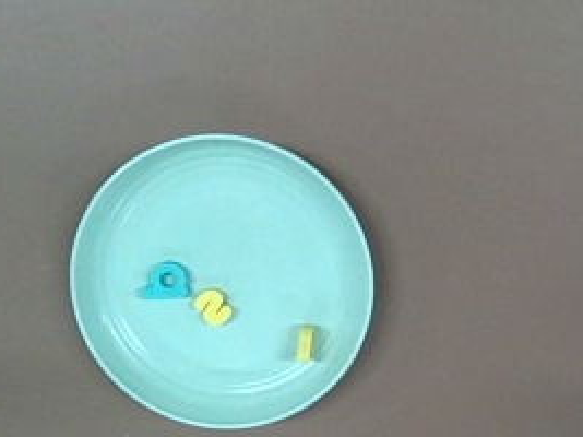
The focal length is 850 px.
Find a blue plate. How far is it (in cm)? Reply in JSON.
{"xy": [232, 217], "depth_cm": 56.3}
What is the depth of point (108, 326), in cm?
57.2
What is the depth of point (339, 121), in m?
0.556
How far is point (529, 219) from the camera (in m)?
0.569
